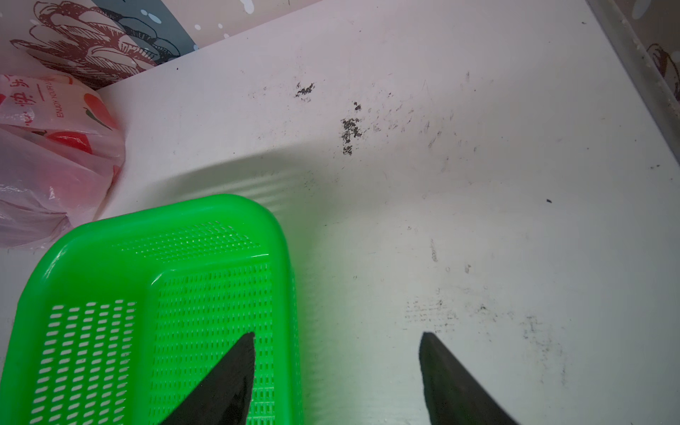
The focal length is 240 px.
Input: is the fruit seen at (70, 180) behind the point at (331, 408) depth-wise
Output: Yes.
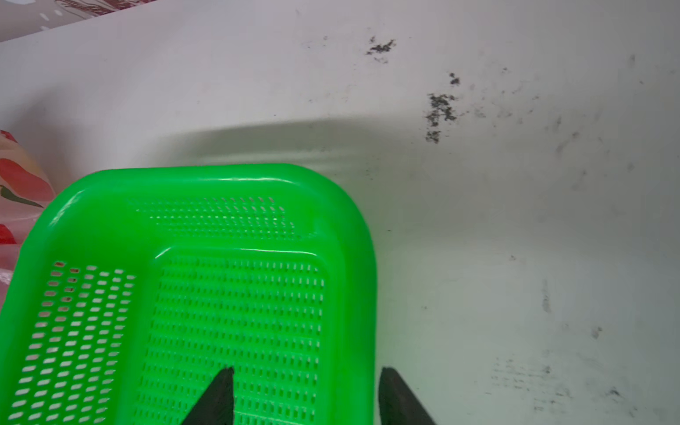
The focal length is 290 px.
Input: is the bright green perforated tray seen at (357, 252) behind the point at (247, 120) depth-wise
Output: No.
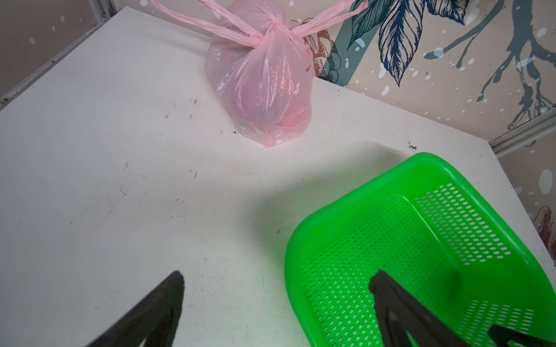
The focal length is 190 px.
Input: is the pink plastic bag seen at (265, 87) behind the green tray seen at (300, 241) depth-wise
Output: Yes.
